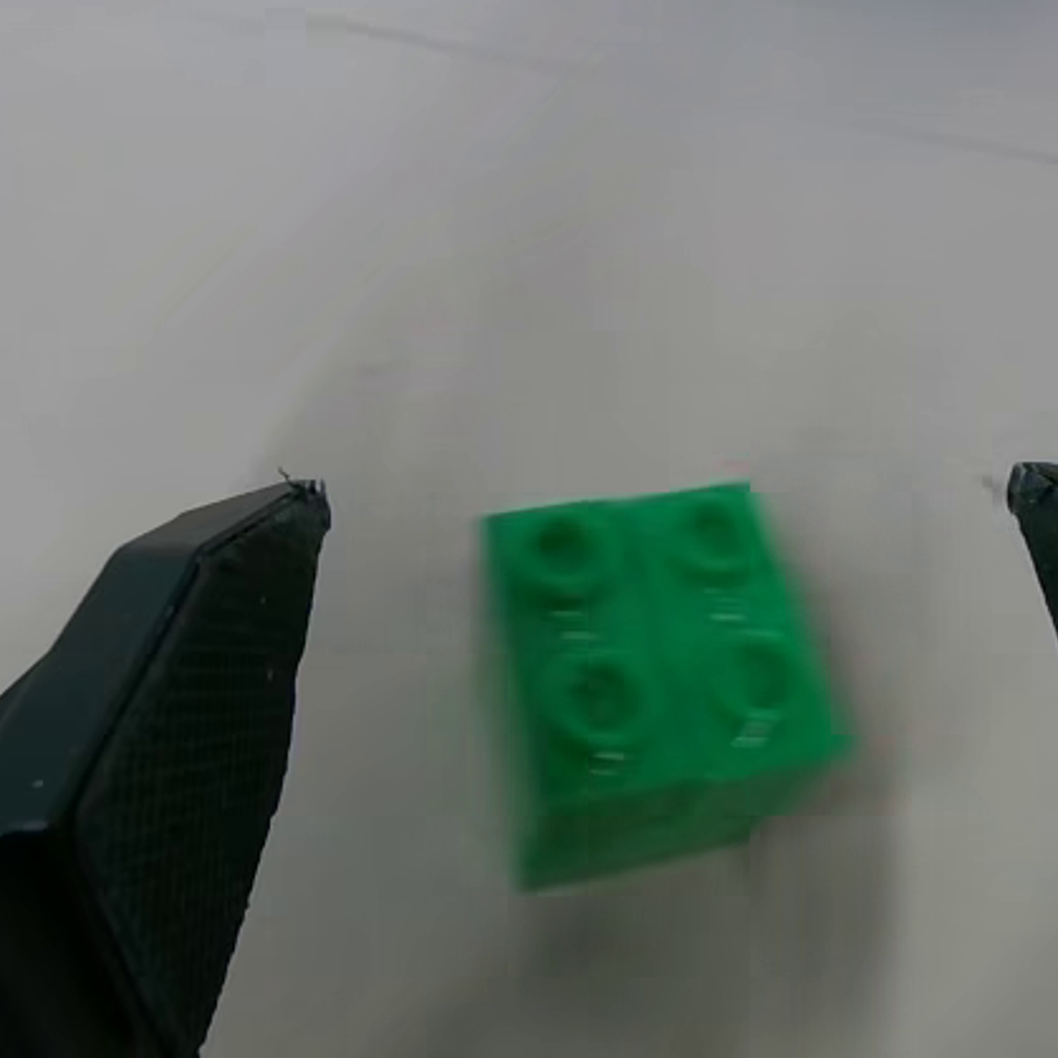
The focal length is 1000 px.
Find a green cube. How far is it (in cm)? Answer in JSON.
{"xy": [650, 672], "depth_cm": 10.2}
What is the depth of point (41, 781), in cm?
5.6
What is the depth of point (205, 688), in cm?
7.0
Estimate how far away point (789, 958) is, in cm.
11.3
